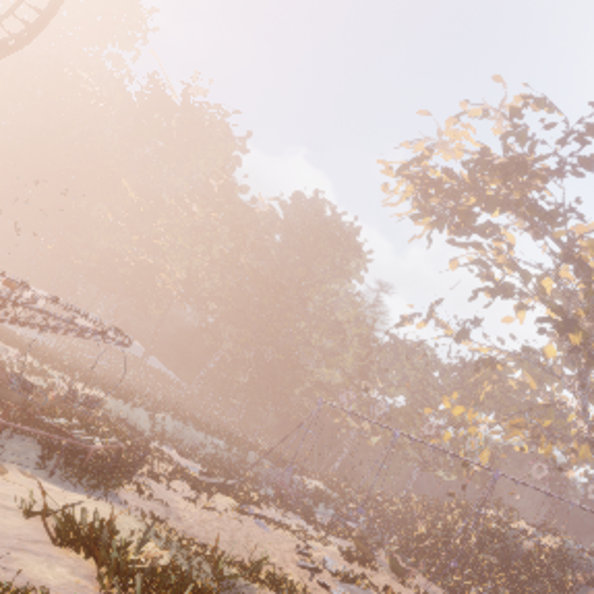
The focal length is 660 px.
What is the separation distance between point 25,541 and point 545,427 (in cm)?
4126

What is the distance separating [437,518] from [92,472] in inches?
1308

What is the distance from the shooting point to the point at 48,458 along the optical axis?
16.1 metres

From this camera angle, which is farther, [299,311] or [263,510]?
[299,311]

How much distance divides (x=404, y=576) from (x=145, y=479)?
45.2ft

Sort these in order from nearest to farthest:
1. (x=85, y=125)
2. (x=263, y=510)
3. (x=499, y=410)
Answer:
(x=263, y=510) < (x=499, y=410) < (x=85, y=125)

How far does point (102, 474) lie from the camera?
1797 cm

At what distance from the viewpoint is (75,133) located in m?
77.2

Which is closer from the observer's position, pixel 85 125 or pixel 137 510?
pixel 137 510

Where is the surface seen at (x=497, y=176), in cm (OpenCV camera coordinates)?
(1008, -569, 3509)

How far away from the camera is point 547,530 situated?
37902 millimetres

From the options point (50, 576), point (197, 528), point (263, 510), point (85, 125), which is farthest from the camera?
point (85, 125)

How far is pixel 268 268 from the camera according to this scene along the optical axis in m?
80.3

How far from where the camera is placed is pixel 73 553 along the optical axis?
11.1 meters

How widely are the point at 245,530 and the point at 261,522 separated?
4255 millimetres

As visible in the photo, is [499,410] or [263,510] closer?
[263,510]

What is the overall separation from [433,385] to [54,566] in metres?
65.7

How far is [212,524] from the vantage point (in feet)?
61.2

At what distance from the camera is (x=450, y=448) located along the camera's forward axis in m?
68.0

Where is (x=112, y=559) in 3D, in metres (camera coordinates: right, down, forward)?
(-3.04, 4.36, 10.29)

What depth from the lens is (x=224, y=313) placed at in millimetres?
75220

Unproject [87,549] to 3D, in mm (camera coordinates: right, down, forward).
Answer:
(-3719, 4520, 11110)

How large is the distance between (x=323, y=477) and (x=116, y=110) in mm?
52802
